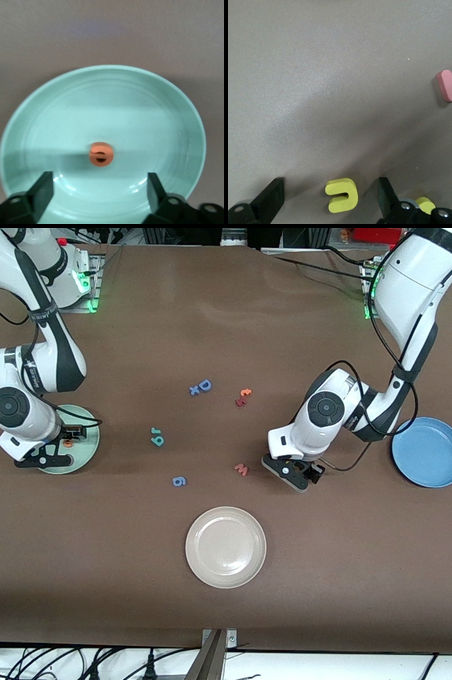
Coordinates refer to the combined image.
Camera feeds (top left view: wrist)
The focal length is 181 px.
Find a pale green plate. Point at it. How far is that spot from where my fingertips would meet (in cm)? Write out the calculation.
Where the fingertips would meet: at (101, 178), depth ~ 16.4 cm
Pale green plate: at (103, 103), depth ~ 17.5 cm
Forward = object depth - fingertip depth = 17.5 - 16.4 = 1.1 cm
Right of the fingertips ~ 0.1 cm
Down from the fingertips ~ -6.9 cm
Straight-line distance = sqrt(forward**2 + right**2 + down**2) = sqrt(1.1**2 + 0.1**2 + (-6.9)**2) = 7.0 cm
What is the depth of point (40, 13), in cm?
15.0
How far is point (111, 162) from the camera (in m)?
0.20
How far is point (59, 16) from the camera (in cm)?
15.2
